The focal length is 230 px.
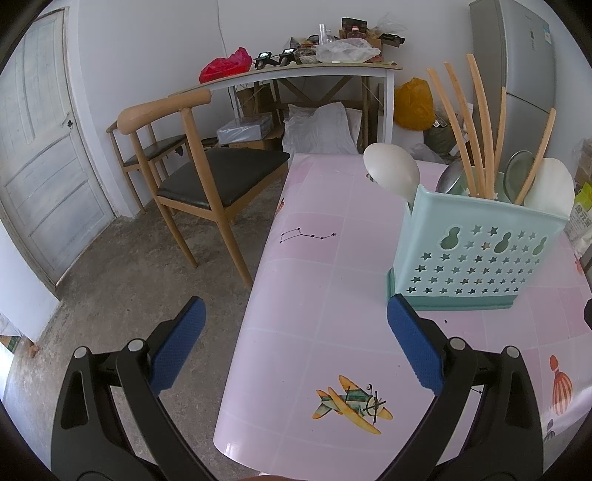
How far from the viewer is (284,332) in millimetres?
217

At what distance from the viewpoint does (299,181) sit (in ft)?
1.477

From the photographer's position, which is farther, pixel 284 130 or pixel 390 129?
pixel 284 130

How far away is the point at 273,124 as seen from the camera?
139.5 centimetres

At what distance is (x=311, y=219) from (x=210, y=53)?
236.2 cm

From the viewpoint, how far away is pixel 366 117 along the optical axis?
1408mm

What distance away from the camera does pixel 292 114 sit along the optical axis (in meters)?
1.401

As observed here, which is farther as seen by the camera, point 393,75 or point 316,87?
point 316,87

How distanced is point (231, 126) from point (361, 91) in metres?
1.063

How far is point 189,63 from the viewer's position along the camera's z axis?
1.436m

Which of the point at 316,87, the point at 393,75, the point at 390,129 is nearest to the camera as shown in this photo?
the point at 393,75

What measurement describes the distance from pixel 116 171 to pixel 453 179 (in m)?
1.698

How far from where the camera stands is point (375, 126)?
1.497 metres

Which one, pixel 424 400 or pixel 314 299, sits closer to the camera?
pixel 424 400

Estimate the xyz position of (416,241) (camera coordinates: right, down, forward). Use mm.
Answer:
(94, 5, 162)

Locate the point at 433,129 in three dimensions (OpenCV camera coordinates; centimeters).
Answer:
(106.8, -83.2, 141.2)

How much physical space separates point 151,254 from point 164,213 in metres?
0.469

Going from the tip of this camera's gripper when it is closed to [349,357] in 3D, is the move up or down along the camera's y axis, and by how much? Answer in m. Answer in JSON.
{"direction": "down", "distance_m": 0.080}

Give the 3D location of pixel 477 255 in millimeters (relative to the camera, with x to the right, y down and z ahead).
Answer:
(157, 17, 152)

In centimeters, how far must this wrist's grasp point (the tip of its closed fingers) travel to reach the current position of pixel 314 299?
12.0

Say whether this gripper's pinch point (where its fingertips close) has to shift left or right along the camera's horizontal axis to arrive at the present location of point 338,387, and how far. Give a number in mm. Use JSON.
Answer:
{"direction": "right", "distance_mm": 36}

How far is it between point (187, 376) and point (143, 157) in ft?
2.424

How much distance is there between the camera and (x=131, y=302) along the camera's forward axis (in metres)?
0.802

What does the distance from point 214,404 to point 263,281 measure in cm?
56.6

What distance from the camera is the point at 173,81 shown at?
1376 millimetres

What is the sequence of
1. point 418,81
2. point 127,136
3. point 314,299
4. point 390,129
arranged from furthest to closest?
point 418,81
point 127,136
point 390,129
point 314,299

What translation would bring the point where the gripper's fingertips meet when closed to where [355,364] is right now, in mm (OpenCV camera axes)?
(54, 85, 51)
